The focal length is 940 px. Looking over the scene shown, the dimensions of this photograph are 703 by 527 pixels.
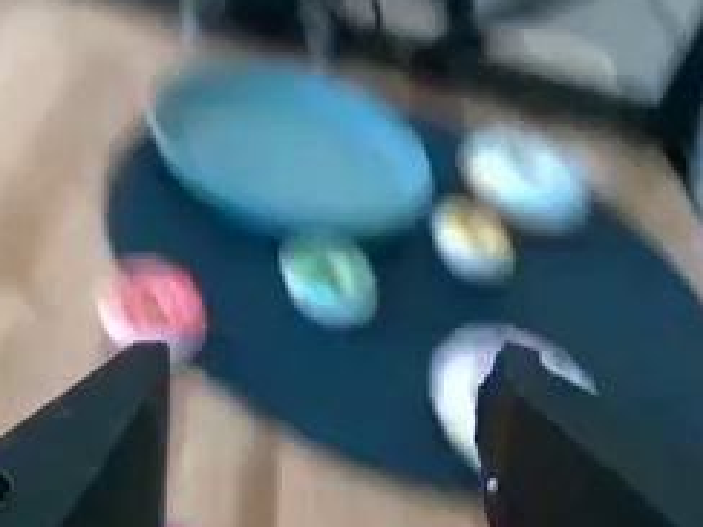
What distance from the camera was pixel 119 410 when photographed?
0.084 metres

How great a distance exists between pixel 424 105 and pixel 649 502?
70.4cm

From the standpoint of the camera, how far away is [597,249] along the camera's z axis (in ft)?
2.134

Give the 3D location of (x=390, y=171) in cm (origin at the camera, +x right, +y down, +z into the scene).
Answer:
(2.4, -6.3, 63.5)

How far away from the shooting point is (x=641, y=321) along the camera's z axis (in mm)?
594

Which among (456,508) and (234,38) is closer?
(456,508)

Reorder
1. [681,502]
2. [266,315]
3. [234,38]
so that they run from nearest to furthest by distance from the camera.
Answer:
1. [681,502]
2. [266,315]
3. [234,38]

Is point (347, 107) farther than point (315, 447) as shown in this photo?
Yes

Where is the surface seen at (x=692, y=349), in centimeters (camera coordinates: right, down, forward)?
(20.4, 5.2, 58.8)

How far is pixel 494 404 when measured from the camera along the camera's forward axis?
0.103 m

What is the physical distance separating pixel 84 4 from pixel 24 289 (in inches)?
13.91

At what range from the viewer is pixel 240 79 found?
0.648 metres

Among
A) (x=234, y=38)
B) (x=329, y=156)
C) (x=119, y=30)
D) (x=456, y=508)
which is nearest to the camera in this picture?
(x=456, y=508)

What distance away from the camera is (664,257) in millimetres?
668

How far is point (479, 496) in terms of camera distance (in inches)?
17.14

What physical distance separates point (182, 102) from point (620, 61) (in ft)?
1.561

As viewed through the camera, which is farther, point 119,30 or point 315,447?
point 119,30

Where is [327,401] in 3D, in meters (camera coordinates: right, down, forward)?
(-0.013, 0.066, 0.449)

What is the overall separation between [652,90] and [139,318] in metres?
0.569

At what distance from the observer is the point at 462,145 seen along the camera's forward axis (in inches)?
28.31

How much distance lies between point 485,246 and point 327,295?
12.6 cm

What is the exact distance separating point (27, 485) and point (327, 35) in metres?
0.726

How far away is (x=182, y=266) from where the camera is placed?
1.628 ft
